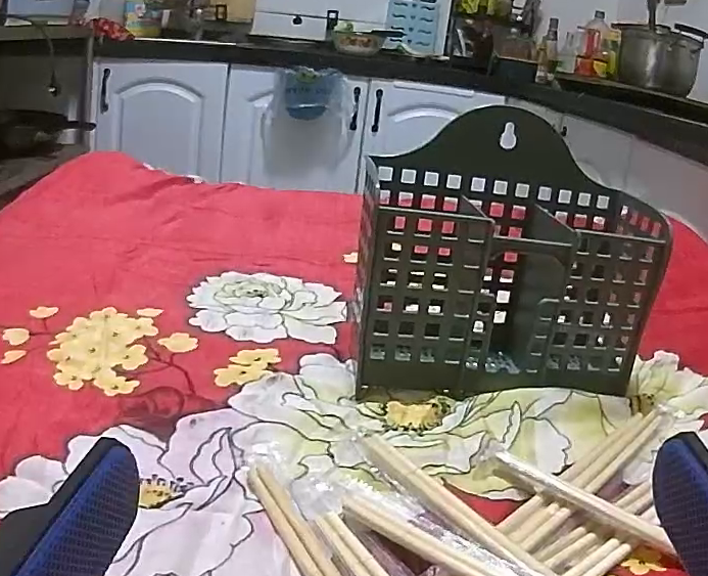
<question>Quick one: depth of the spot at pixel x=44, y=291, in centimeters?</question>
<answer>41.1</answer>
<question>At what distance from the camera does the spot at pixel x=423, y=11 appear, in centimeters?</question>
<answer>218.6</answer>
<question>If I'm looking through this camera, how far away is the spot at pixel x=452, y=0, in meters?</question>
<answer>2.180</answer>
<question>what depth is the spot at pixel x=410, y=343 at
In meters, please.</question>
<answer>0.348</answer>
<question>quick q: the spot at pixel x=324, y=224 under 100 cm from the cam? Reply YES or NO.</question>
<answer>YES.</answer>
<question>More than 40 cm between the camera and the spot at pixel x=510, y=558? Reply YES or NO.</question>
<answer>NO.</answer>
